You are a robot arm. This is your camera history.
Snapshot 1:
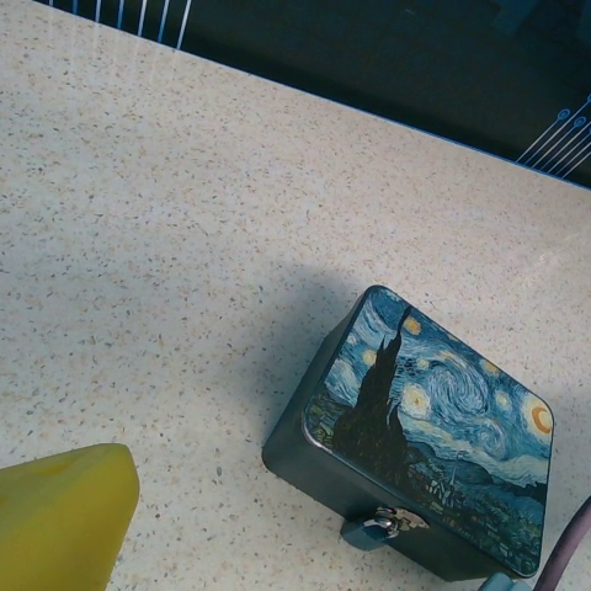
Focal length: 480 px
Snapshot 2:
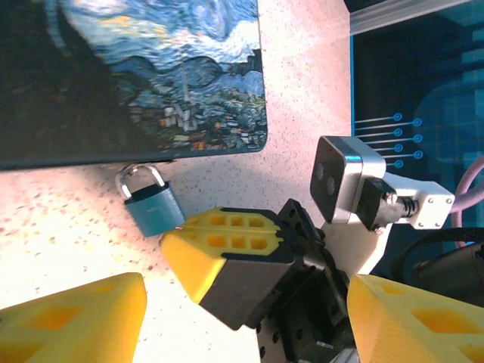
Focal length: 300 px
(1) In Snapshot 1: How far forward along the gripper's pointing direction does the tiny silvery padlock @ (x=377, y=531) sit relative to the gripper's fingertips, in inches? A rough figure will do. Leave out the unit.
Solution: 5
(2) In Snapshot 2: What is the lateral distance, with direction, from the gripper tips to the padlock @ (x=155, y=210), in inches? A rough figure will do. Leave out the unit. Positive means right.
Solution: -2
